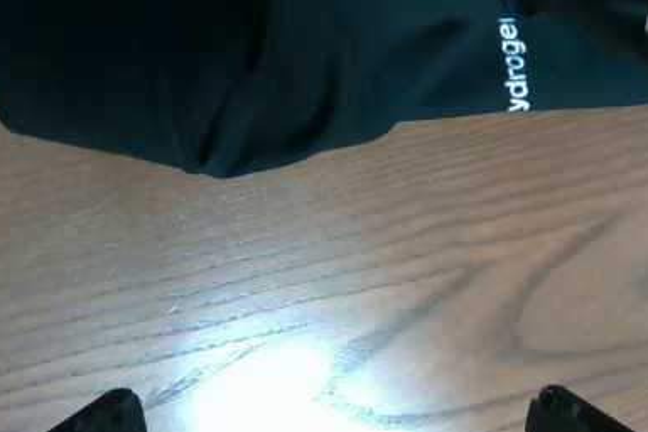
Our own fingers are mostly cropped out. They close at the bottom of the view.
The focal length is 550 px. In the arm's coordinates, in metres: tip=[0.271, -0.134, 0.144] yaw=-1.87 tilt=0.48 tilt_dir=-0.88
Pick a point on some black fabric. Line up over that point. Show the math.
Black fabric: at (216, 46)
Where the gripper would land: (239, 277)
Offset right in the picture ~ -0.011 m
Offset up in the picture ~ 0.095 m
Picture right, in the arm's axes = (cos(yaw), sin(yaw)) = (cos(-1.87), sin(-1.87)) = (-0.295, -0.956)
Picture up, in the arm's axes = (-sin(yaw), cos(yaw)) = (0.956, -0.295)
Move = offset right * picture right + offset up * picture up = -0.011 * (-0.295, -0.956) + 0.095 * (0.956, -0.295) = (0.094, -0.018) m
New position = tip + move = (0.271, -0.134) + (0.094, -0.018) = (0.365, -0.152) m
Distance to move = sqrt(0.094**2 + (-0.018)**2) = 0.096 m
Lined up before the move (within 0.02 m)? 0.096 >= 0.02, so no
